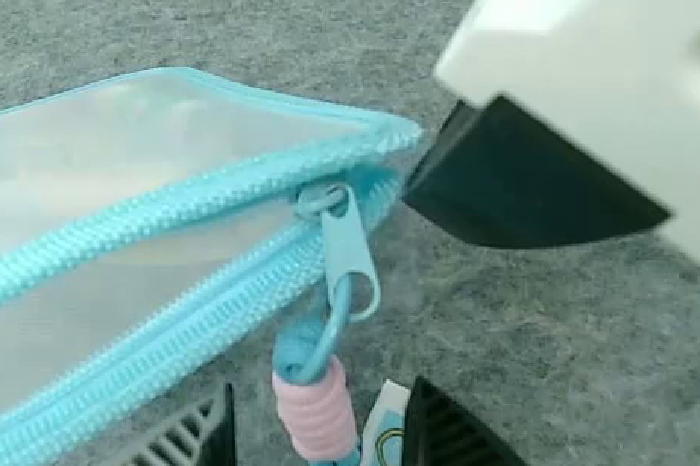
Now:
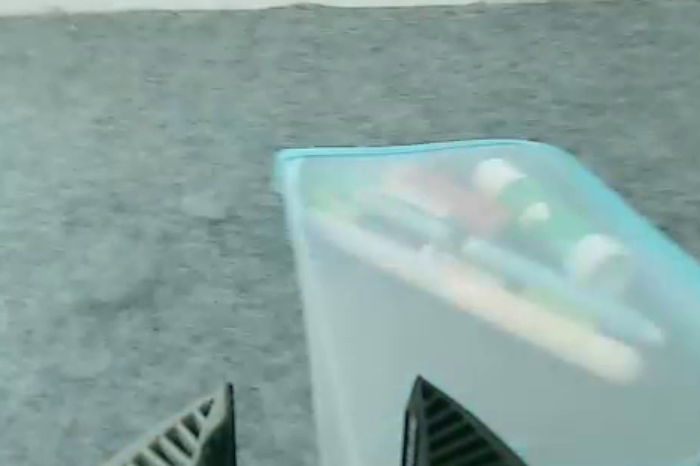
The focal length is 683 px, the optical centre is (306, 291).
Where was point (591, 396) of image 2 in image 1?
hidden
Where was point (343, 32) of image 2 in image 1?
out of view
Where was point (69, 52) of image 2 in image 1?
out of view
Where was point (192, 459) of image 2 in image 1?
on the gripper
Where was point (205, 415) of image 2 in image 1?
on the gripper
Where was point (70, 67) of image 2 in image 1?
out of view
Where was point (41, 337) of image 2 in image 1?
out of view
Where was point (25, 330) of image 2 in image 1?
out of view
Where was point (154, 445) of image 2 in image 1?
on the gripper
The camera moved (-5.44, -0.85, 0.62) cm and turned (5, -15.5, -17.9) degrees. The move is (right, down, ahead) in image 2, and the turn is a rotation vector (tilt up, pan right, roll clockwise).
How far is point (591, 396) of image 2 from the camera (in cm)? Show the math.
Match in image 1: hidden, so can't triangulate
Depth by eye ≈ 21.3 cm
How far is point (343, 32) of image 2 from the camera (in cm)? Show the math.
Match in image 1: out of view, so can't triangulate
Depth by eye ≈ 40.3 cm
